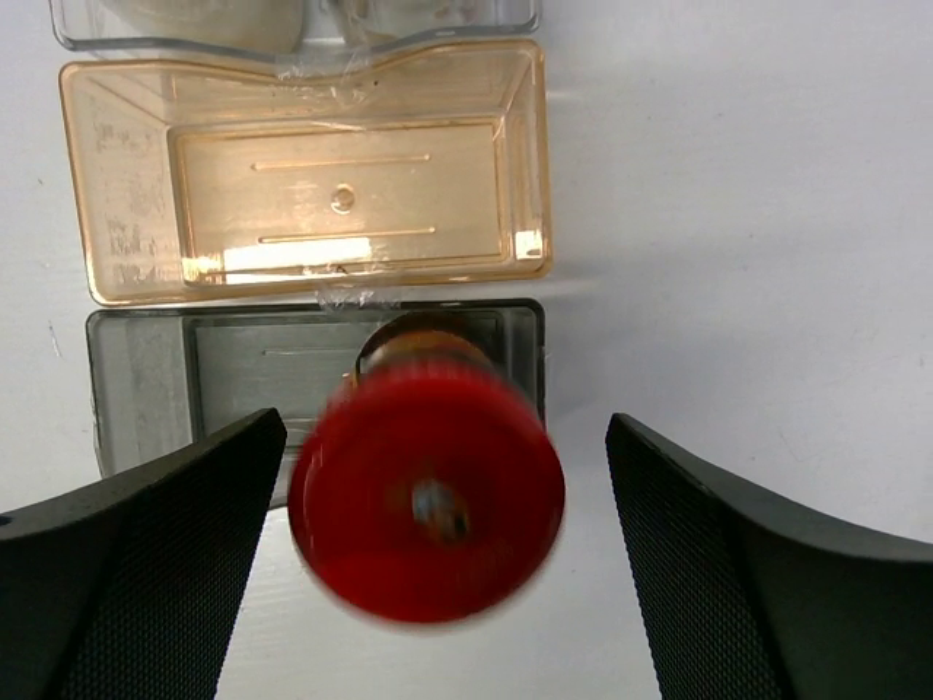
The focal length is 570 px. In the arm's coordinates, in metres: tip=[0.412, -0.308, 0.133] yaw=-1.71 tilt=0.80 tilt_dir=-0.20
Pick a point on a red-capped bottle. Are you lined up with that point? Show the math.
Red-capped bottle: pixel (426, 496)
Spot straight below the gripper: (441, 421)
Error right in the image ≈ -0.004 m
Error up in the image ≈ -0.010 m
Image right, in the arm's axes = (cos(yaw), sin(yaw)) = (cos(-1.71), sin(-1.71)) = (-0.139, -0.990)
Image up, in the arm's axes = (-sin(yaw), cos(yaw)) = (0.990, -0.139)
Move = error right × image right + error up × image up = -0.004 × (-0.139, -0.990) + (-0.010) × (0.990, -0.139) = (-0.009, 0.005) m
New position = tip + move = (0.412, -0.308) + (-0.009, 0.005) = (0.403, -0.303) m
Length of the move = √((-0.009)² + 0.005²) = 0.010 m
Lined up (within 0.02 m)? 0.010 < 0.02, so yes
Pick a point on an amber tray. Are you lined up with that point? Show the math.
Amber tray: pixel (306, 175)
Spot straight below the gripper: (441, 421)
Error right in the image ≈ -0.059 m
Error up in the image ≈ 0.088 m
Image right, in the arm's axes = (cos(yaw), sin(yaw)) = (cos(-1.71), sin(-1.71)) = (-0.139, -0.990)
Image up, in the arm's axes = (-sin(yaw), cos(yaw)) = (0.990, -0.139)
Move = error right × image right + error up × image up = -0.059 × (-0.139, -0.990) + 0.088 × (0.990, -0.139) = (0.095, 0.046) m
New position = tip + move = (0.412, -0.308) + (0.095, 0.046) = (0.507, -0.262) m
Length of the move = √(0.095² + 0.046²) = 0.106 m
Lined up (within 0.02 m)? 0.106 ≥ 0.02, so no
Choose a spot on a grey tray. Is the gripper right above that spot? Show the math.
Grey tray: pixel (146, 382)
Spot straight below the gripper: (441, 421)
Error right in the image ≈ -0.115 m
Error up in the image ≈ 0.000 m
Image right, in the arm's axes = (cos(yaw), sin(yaw)) = (cos(-1.71), sin(-1.71)) = (-0.139, -0.990)
Image up, in the arm's axes = (-sin(yaw), cos(yaw)) = (0.990, -0.139)
Move = error right × image right + error up × image up = -0.115 × (-0.139, -0.990) + 0.000 × (0.990, -0.139) = (0.016, 0.114) m
New position = tip + move = (0.412, -0.308) + (0.016, 0.114) = (0.428, -0.194) m
Length of the move = √(0.016² + 0.114²) = 0.115 m
Lined up (within 0.02 m)? 0.115 ≥ 0.02, so no
